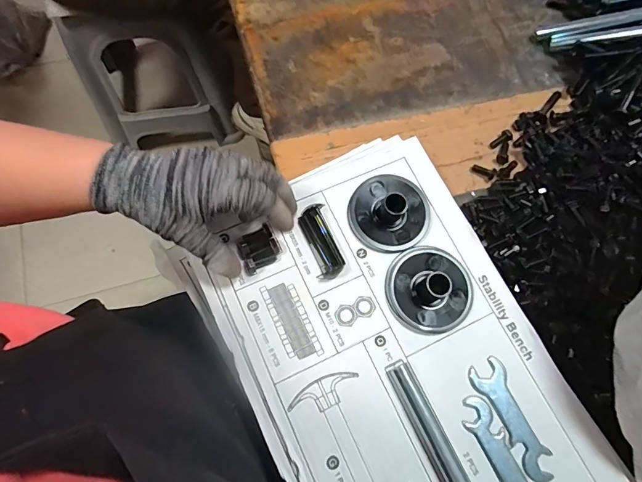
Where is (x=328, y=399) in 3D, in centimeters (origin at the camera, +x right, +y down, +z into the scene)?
(0.6, 12.3, 31.4)

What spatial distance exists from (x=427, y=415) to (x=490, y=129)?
320 millimetres

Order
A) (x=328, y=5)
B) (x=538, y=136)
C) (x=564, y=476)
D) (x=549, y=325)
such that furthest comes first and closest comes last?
(x=328, y=5), (x=538, y=136), (x=549, y=325), (x=564, y=476)

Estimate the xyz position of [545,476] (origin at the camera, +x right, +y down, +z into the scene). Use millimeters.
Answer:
(172, 180, 307)

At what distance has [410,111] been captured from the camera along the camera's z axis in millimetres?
457

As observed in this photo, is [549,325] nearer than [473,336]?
No

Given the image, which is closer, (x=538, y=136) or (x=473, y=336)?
(x=473, y=336)

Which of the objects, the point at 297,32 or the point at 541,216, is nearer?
the point at 541,216

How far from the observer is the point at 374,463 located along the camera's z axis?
303 millimetres

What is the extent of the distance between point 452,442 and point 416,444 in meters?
0.029

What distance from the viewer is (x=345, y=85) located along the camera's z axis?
45.9cm

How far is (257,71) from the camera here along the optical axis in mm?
460

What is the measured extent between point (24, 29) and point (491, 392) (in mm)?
1688

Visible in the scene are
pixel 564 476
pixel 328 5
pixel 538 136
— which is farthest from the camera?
pixel 328 5

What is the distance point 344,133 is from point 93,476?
1.207ft

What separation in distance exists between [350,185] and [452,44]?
27.0cm

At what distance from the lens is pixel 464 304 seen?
340 millimetres

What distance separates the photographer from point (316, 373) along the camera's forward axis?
31.9cm

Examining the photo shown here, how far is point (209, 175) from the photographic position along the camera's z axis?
0.938ft

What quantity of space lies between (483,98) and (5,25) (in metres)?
1.537

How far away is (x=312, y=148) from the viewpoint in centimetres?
43.1

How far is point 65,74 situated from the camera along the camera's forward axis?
145.2 cm

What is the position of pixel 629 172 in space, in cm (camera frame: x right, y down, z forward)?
(28.8, -6.3, 37.5)
